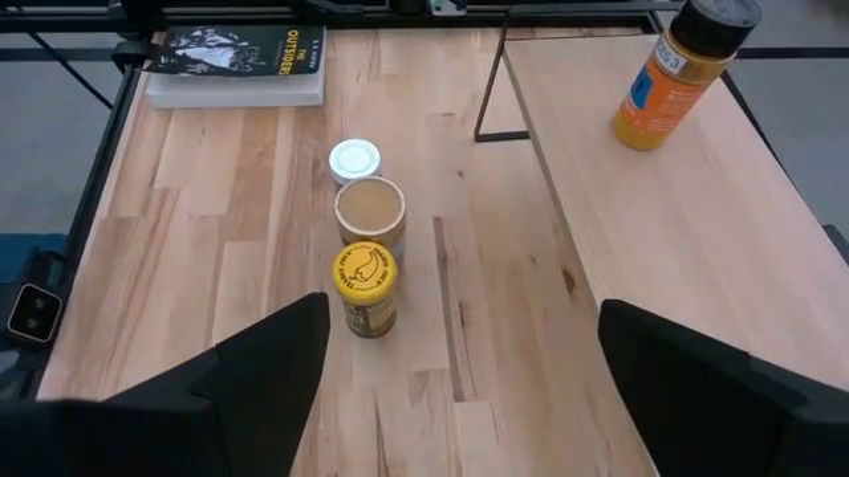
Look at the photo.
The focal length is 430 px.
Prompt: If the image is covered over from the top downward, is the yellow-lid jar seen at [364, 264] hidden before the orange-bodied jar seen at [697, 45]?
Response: no

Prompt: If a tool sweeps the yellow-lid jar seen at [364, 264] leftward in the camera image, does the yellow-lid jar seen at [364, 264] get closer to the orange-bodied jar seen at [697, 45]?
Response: no

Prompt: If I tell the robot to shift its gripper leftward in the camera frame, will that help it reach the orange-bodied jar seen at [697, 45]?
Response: no

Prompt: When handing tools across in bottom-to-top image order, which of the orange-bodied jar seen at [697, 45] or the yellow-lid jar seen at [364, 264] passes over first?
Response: the yellow-lid jar

